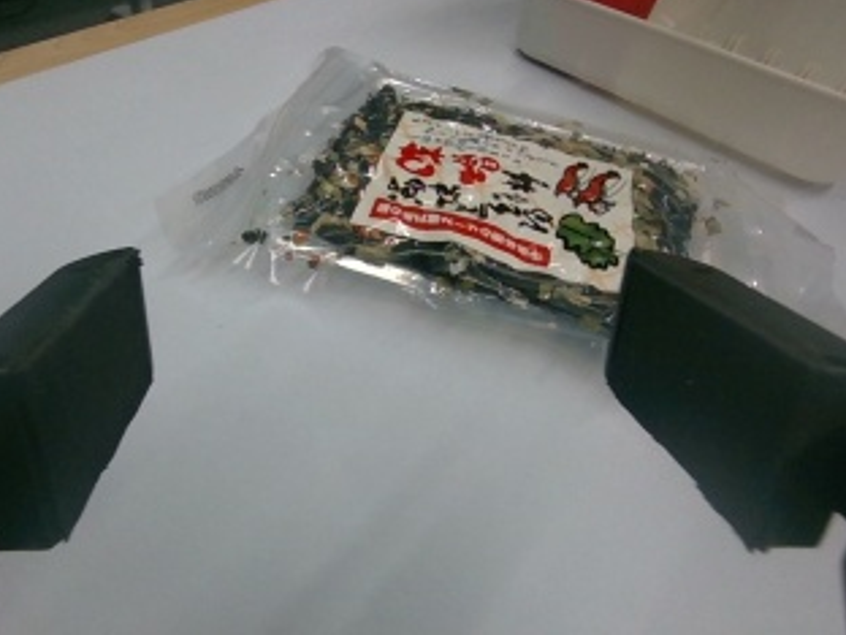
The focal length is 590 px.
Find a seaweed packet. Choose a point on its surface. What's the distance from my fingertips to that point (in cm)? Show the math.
Where the fingertips would meet: pixel (367, 284), depth: about 10.8 cm
Seaweed packet: pixel (402, 183), depth: about 27.1 cm
Ahead = object depth - fingertip depth = 27.1 - 10.8 = 16.3 cm
Right of the fingertips: about 2.3 cm
Down from the fingertips: about -5.4 cm
Total distance = sqrt(ahead^2 + right^2 + down^2) = sqrt(16.3^2 + 2.3^2 + (-5.4)^2) = 17.3 cm
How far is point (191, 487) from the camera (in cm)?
18.4
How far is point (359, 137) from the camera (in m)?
0.29
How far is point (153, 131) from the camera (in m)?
0.31
